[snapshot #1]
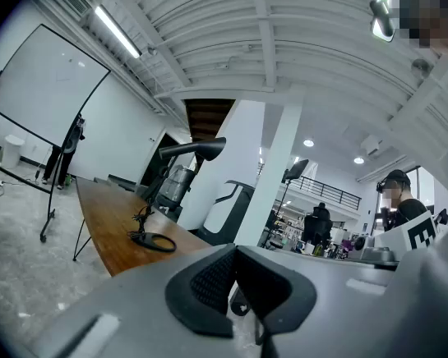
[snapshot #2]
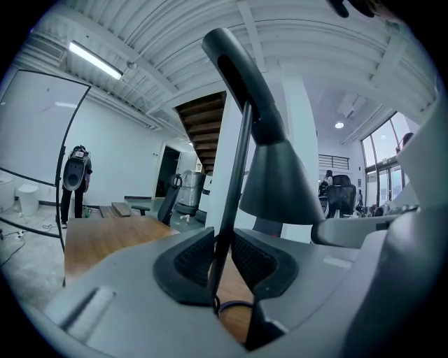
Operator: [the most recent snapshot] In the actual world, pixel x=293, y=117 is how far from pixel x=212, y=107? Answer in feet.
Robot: I get 6.1ft.
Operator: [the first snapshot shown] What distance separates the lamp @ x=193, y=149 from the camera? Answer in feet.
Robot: Roughly 1.9ft from the viewpoint.
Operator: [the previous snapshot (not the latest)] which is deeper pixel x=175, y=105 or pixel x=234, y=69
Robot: I think pixel x=175, y=105.
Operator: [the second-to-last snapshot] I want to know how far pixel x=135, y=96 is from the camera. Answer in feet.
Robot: Depth: 9.0ft.
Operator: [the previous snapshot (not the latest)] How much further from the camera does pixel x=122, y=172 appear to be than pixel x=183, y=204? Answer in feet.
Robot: Looks like 2.3ft.
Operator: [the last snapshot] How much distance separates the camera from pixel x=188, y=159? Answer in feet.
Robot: 13.6ft or so.
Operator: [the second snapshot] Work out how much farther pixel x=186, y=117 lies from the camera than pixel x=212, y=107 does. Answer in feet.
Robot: About 1.2ft further away.
